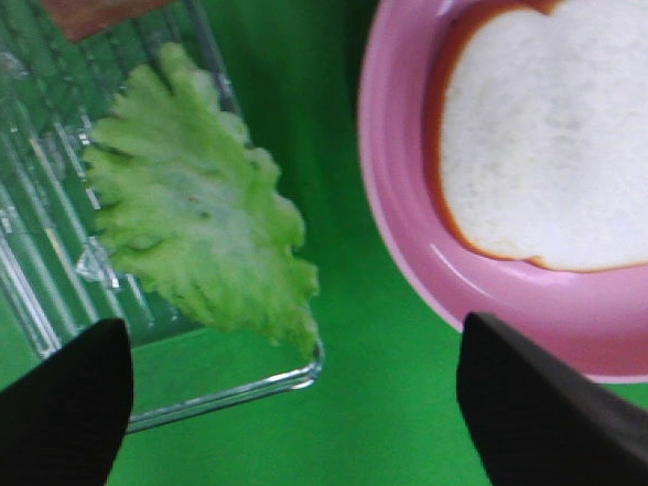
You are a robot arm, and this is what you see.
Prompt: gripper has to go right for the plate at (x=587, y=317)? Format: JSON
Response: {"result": true}

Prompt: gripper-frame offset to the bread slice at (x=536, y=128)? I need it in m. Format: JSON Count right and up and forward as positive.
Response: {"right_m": 0.085, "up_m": 0.033, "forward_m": 0.083}

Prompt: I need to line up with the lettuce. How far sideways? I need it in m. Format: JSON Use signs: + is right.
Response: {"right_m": -0.037}

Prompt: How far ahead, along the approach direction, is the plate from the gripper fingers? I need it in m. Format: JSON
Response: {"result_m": 0.091}

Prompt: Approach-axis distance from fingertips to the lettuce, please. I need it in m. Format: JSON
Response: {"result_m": 0.093}

